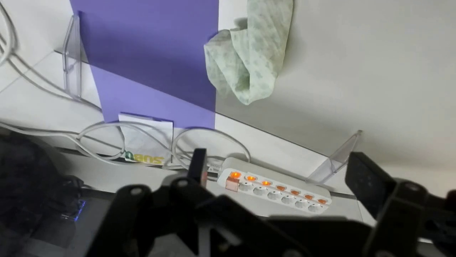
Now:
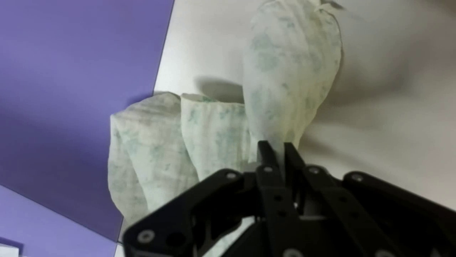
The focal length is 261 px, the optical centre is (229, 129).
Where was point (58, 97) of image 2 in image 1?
[179, 43]
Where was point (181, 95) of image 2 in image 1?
[229, 30]
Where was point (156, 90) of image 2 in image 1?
[219, 29]
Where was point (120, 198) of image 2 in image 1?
[215, 82]
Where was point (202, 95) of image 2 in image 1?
[238, 27]
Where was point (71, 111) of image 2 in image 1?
[185, 49]
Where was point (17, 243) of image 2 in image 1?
[170, 120]
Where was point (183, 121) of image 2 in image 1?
[232, 41]
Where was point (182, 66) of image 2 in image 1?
[228, 16]
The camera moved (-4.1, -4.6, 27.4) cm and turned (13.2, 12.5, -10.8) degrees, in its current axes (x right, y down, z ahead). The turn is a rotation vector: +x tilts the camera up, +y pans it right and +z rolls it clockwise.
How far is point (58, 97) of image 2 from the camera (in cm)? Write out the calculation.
Match in image 1: (179, 43)
Lens distortion: small
With the camera's turn undone = (179, 43) rotated by (-13.2, -12.5, 10.8) degrees = (133, 90)
Disparity in x = 133 - 58 = 75 px
Pixels from centre = 133 - 229 = -96 px
Depth = (focal length * move right - pixels from centre * move ahead) / disparity = (261 * (-4.1) - (-96) * 27.4) / 75 = (-1070.1 - (-2630.4)) / 75 = 1560.3 / 75 = 20.8 cm
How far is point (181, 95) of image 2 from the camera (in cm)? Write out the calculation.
Match in image 1: (229, 30)
Lens distortion: small
With the camera's turn undone = (229, 30) rotated by (-13.2, -12.5, 10.8) degrees = (185, 90)
Disparity in y = 90 - 95 = -5 px, too small to triangulate
Depth by eye ~ 20.0 cm
